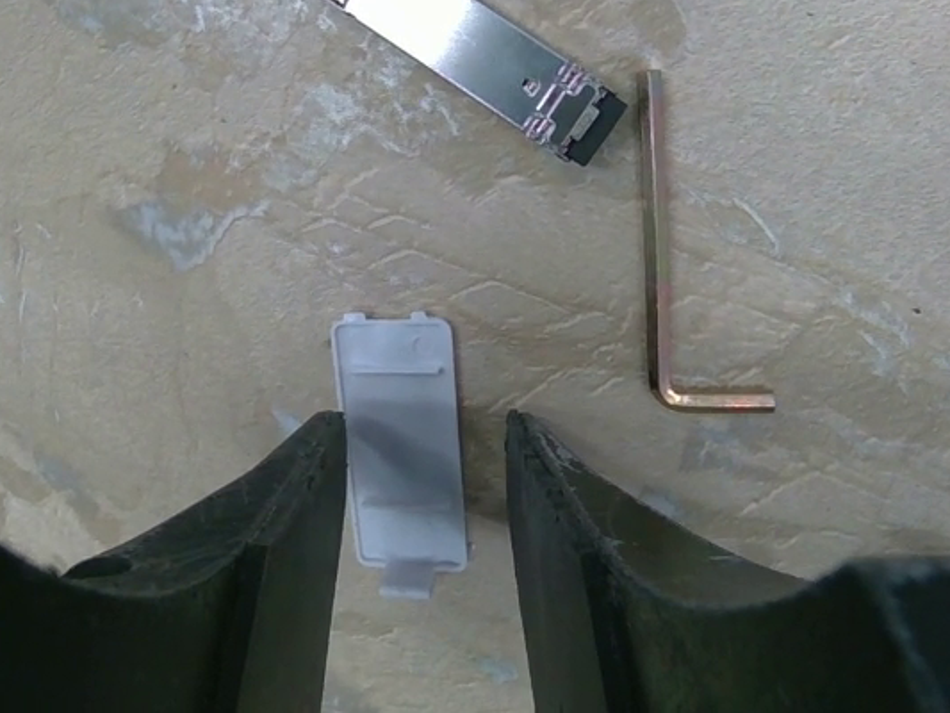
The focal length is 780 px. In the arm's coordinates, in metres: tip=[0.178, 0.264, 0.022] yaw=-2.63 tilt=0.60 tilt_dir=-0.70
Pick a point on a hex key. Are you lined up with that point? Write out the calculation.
Hex key: pixel (699, 400)
Going straight down, the gripper lands at: (432, 417)
Offset right in the image ≈ 0.050 m
Offset up in the image ≈ 0.010 m
Image right, in the arm's axes = (cos(yaw), sin(yaw)) = (cos(-2.63), sin(-2.63)) = (-0.872, -0.490)
Image up, in the arm's axes = (-sin(yaw), cos(yaw)) = (0.490, -0.872)
Move = offset right × image right + offset up × image up = 0.050 × (-0.872, -0.490) + 0.010 × (0.490, -0.872) = (-0.039, -0.033) m
New position = tip + move = (0.178, 0.264) + (-0.039, -0.033) = (0.139, 0.231) m
Length of the move = √((-0.039)² + (-0.033)²) = 0.051 m
Lined up (within 0.02 m)? 0.051 ≥ 0.02, so no
